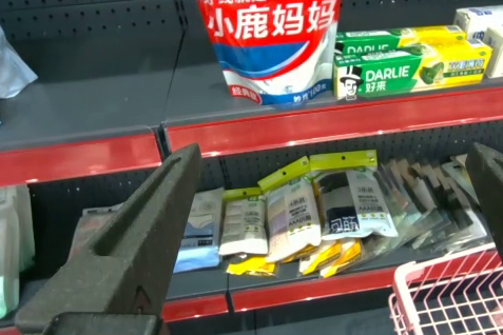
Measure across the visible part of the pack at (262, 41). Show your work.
Actual size ≈ 13.1 cm
Edge pixels: (212, 41), (334, 41)
Size in pixels = 334 − 212 = 122 px
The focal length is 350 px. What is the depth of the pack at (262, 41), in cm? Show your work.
Distance from the camera = focal length × actual size ÷ size in pixels = 350 × 13.1 ÷ 122 = 37.6 cm
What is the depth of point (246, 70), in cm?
38.1
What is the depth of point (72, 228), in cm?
80.7
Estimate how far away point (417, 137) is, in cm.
88.3
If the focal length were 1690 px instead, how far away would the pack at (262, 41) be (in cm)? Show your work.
Distance from the camera = focal length × actual size ÷ size in pixels = 1690 × 13.1 ÷ 122 = 181.5 cm
